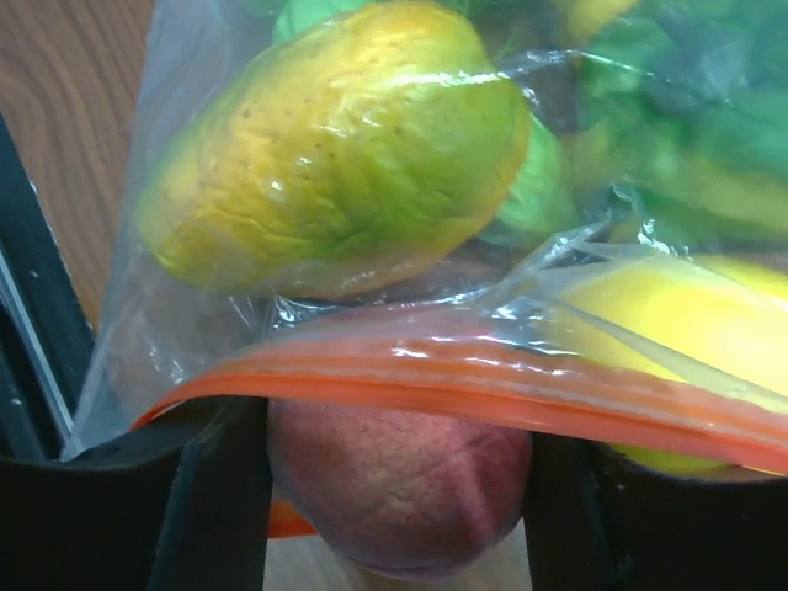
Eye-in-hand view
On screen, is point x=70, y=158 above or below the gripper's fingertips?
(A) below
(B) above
(B)
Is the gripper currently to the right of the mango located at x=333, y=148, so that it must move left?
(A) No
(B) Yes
(B)
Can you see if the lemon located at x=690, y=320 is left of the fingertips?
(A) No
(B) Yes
(A)
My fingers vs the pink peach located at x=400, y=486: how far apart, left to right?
Right 0.1 centimetres.
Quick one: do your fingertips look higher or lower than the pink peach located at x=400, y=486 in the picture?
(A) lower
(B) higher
(B)
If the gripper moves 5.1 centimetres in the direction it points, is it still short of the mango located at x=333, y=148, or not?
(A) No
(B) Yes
(A)
